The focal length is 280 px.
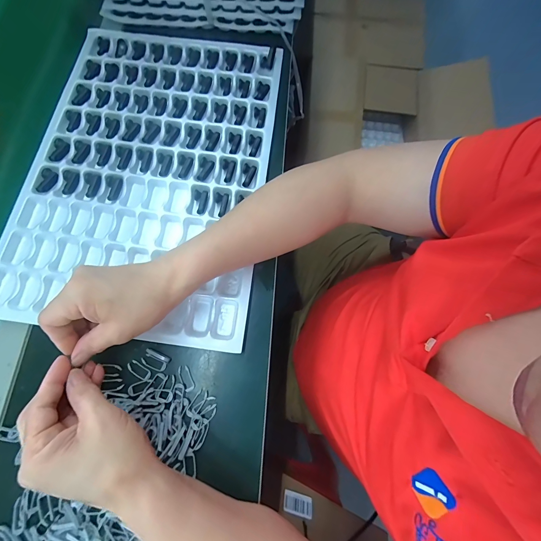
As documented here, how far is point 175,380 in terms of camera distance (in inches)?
13.24

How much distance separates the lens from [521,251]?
18.4 cm

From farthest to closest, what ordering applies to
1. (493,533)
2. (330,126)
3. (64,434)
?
1. (330,126)
2. (64,434)
3. (493,533)

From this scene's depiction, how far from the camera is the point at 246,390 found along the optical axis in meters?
0.345

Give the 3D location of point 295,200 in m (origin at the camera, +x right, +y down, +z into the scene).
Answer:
(0.025, -0.075, 0.301)

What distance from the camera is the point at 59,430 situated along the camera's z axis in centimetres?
23.4

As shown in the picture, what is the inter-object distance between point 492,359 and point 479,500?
0.086 m

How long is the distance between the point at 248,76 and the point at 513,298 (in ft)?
1.457

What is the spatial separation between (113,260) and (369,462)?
1.203ft

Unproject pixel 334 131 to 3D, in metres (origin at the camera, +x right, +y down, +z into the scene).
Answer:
(0.226, -0.499, 1.007)

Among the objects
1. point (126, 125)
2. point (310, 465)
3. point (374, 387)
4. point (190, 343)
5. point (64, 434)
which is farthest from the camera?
point (310, 465)

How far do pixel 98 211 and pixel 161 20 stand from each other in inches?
14.08

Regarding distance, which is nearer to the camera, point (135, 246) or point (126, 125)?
point (135, 246)

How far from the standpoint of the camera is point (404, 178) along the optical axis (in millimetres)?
285

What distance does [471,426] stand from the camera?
0.645 feet

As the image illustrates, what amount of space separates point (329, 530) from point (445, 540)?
15.94 inches

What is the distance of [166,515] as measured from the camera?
0.772 ft

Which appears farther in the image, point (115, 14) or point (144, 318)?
point (115, 14)

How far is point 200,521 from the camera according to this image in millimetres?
251

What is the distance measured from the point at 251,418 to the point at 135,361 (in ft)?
0.503

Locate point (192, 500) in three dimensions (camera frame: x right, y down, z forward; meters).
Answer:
(-0.070, 0.202, 0.257)

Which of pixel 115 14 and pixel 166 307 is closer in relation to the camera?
pixel 166 307

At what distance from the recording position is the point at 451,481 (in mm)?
206
